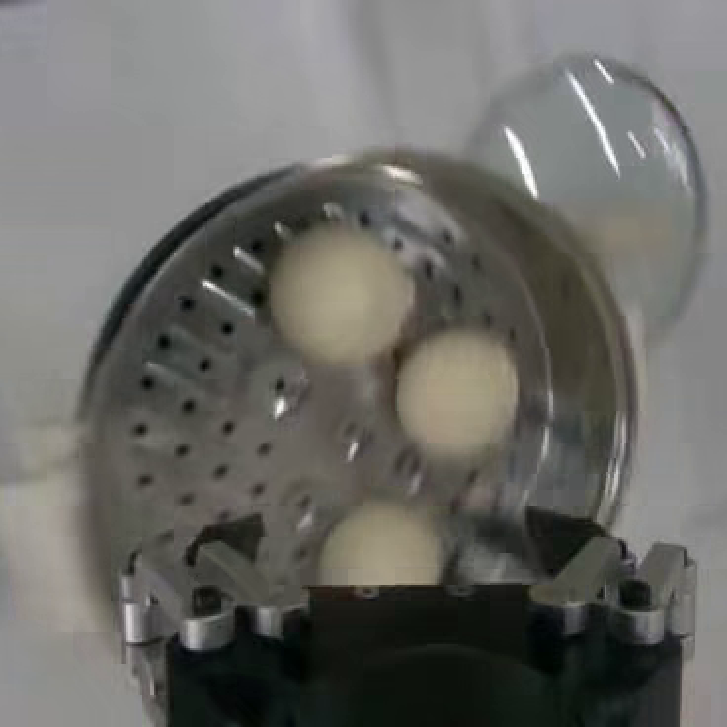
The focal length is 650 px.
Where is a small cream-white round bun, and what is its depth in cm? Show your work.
Location: (344, 289)
Endpoints: (287, 251), (394, 344)
Size in the image = sqrt((394 - 287)^2 + (344 - 251)^2) = 142 px
Real size: about 7.4 cm
Depth = focal length * real size / size in the image = 650 * 7.4 / 142 = 33.9 cm
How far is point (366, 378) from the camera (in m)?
0.38
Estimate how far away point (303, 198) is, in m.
0.34
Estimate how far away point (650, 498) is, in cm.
69.9
